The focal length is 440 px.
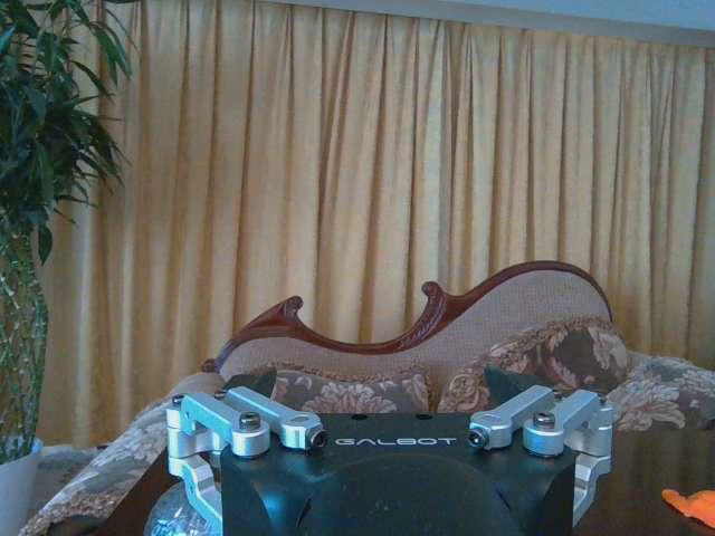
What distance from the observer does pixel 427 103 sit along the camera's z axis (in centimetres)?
230.9

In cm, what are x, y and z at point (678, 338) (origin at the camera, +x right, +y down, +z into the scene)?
(184.7, 37.7, 252.5)

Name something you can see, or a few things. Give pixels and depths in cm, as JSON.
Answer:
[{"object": "orange scrap", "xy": [689, 506], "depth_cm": 42.4}, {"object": "sofa", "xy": [447, 357], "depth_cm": 173.4}]

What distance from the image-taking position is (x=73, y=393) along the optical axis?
6.961 feet

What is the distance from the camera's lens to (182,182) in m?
2.183

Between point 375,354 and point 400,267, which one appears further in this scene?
point 400,267

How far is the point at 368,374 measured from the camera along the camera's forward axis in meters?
1.654

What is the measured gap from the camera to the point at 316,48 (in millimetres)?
2240

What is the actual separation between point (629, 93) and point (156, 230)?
8.805 ft

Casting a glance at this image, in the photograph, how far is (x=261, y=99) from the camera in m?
2.229

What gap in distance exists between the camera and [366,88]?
7.514 feet

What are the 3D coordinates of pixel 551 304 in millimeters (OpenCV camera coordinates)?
(780, 124, 1784)

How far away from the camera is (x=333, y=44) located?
2.261m

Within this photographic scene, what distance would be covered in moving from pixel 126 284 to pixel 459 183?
177.2 centimetres

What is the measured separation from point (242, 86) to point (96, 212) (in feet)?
3.117

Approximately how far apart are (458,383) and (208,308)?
1325 mm

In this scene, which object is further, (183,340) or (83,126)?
(183,340)

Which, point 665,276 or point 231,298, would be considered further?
point 665,276
